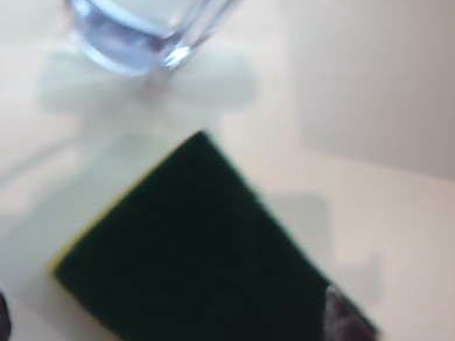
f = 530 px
Is the sponge still farther away than 41 millimetres along the line the tool tip is pointing? Yes or no? yes
Is the pointing axis of your fingers within 45 millimetres of the sponge? Yes or no? no
